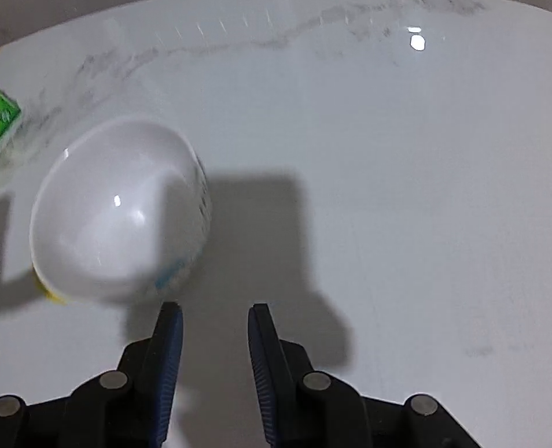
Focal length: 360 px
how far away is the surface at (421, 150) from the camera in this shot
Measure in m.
Roughly 0.224m from the viewpoint.
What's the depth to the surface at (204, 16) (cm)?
The camera is 32.6cm from the surface at (204, 16).
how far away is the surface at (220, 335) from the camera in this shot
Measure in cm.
I'd estimate 19.9cm.
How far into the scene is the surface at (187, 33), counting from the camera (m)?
The surface at (187, 33) sits about 0.318m away.
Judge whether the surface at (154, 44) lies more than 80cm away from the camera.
no
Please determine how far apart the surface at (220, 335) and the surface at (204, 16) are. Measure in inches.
Looks like 12.4in.
